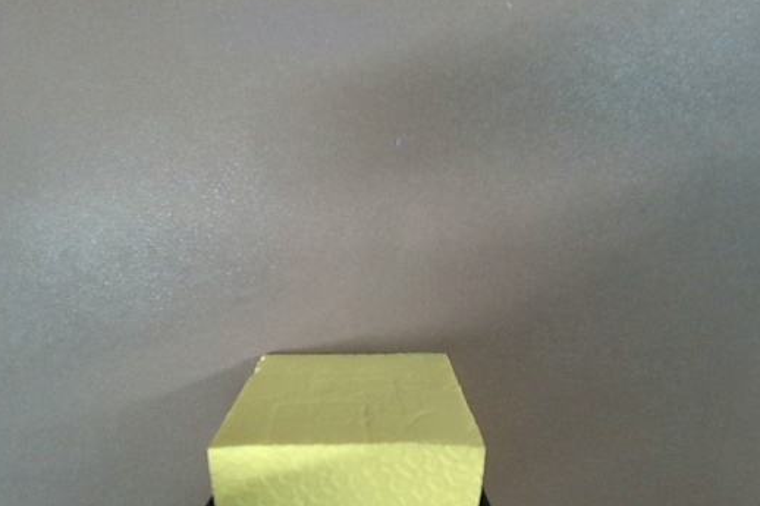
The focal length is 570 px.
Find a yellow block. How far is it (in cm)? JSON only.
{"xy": [346, 458], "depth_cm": 12.3}
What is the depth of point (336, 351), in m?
0.185
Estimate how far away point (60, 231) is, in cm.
17.4
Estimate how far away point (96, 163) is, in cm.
17.0
